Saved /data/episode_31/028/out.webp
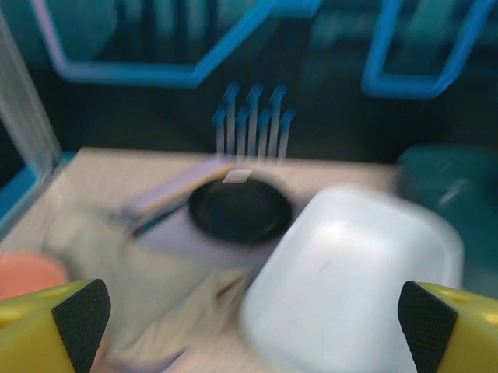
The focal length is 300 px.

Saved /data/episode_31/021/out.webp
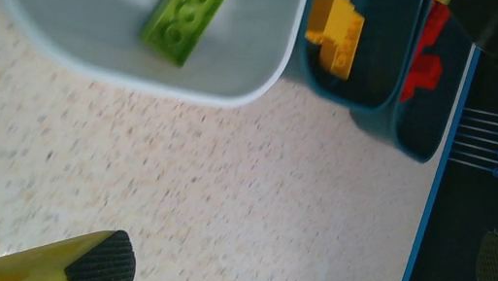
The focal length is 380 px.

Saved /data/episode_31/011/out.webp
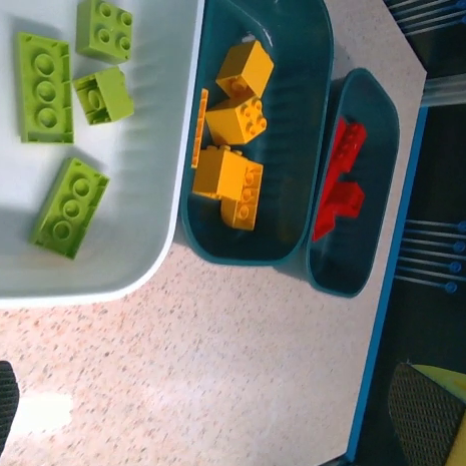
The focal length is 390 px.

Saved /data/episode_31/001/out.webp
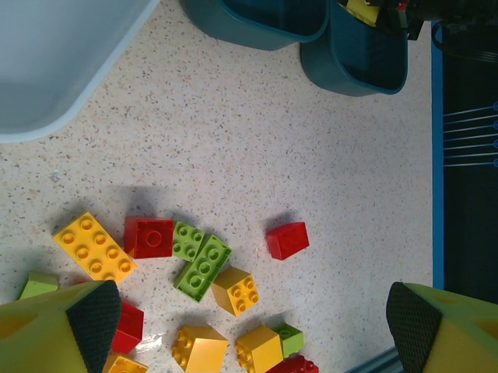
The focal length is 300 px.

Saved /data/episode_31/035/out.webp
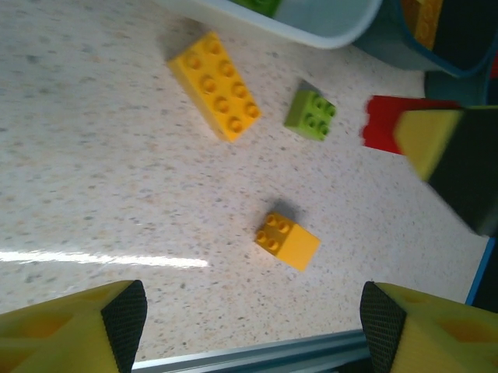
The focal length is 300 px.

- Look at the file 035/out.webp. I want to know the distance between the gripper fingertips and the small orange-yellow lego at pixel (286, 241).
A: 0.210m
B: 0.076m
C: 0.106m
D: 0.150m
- D
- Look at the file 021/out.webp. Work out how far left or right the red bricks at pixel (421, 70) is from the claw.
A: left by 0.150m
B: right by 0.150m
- B
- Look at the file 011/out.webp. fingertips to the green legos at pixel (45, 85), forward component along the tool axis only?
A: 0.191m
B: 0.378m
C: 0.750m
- A
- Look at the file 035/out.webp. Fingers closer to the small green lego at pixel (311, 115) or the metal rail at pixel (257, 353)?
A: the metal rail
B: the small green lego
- B
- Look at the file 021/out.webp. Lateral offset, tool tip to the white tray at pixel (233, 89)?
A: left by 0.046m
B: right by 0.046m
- A
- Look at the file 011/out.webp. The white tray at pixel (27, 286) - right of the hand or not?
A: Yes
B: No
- B
